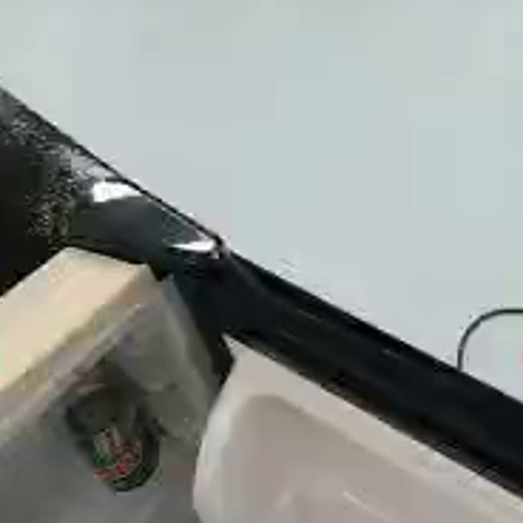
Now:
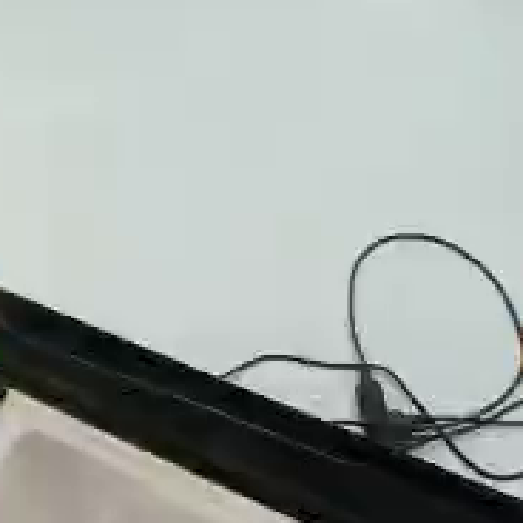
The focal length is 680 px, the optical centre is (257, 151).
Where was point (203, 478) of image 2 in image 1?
[436, 454]
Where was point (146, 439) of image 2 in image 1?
[386, 408]
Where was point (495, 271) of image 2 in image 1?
out of view
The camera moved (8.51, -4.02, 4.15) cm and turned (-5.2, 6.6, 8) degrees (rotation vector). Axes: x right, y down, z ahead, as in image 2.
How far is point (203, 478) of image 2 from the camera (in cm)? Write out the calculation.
In image 1: (436, 454)
Lens distortion: small
Without the rotation = (436, 454) rotated by (5.2, -6.6, -8) degrees = (384, 356)
Parallax in x = 384 − 203 = 181 px
Pixels from centre = 384 − 257 = 127 px
Depth = (focal length × move right − pixels from centre × move ahead) / parallax = (680 × 8.51 − 127 × 4.15) / 181 = (5786.8 − 527.05) / 181 = 5259.75 / 181 = 29.1 cm
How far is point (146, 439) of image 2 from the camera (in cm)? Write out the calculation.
In image 1: (386, 408)
Lens distortion: small
Without the rotation = (386, 408) rotated by (5.2, -6.6, -8) degrees = (333, 322)
Parallax in x = 333 − 146 = 187 px
Pixels from centre = 333 − 257 = 76 px
Depth = (focal length × move right − pixels from centre × move ahead) / parallax = (680 × 8.51 − 76 × 4.15) / 187 = (5786.8 − 315.4) / 187 = 5471.4 / 187 = 29.3 cm
